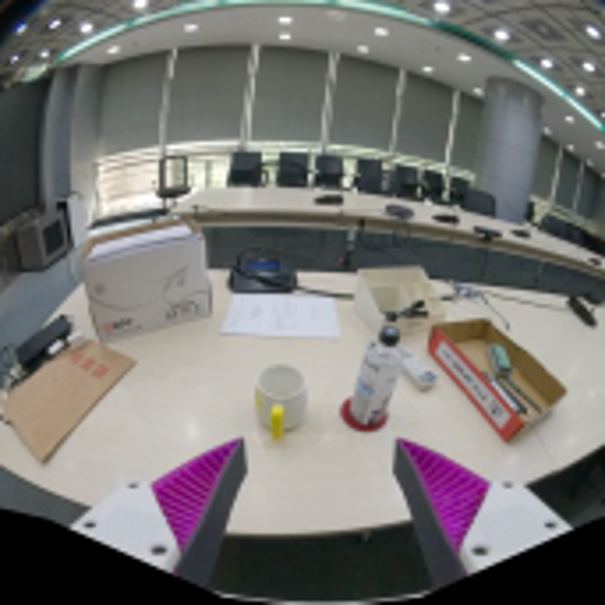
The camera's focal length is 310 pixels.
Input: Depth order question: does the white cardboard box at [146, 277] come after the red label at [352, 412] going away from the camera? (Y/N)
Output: Y
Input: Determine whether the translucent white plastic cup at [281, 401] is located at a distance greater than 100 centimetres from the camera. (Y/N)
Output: N
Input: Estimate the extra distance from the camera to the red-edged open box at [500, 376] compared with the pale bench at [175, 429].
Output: It's 15.7 centimetres deeper.
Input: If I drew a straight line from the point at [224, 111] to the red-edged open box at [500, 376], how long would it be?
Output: approx 517.3 centimetres
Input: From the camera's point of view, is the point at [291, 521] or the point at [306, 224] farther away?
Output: The point at [306, 224] is further away.
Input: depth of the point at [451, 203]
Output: It's about 573.9 centimetres away.
